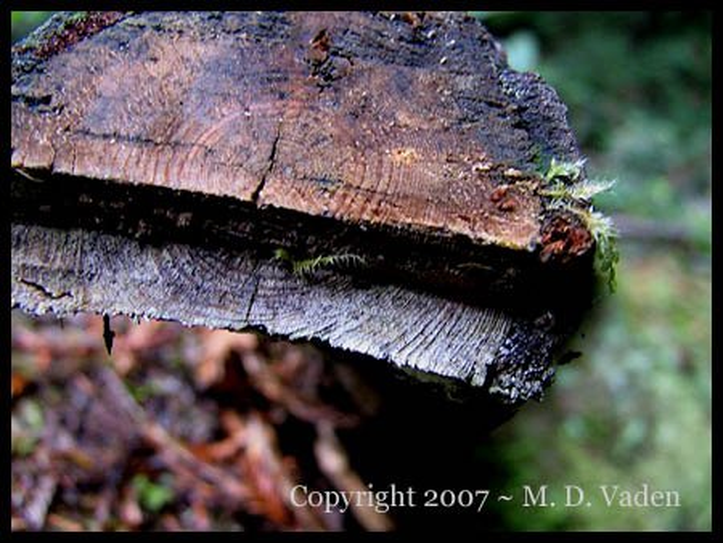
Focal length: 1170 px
the moss sprig @ [580, 204] tip-to-tip length = 5 centimeters
the crack in wood @ [269, 167] distance from viewpoint = 39 centimeters
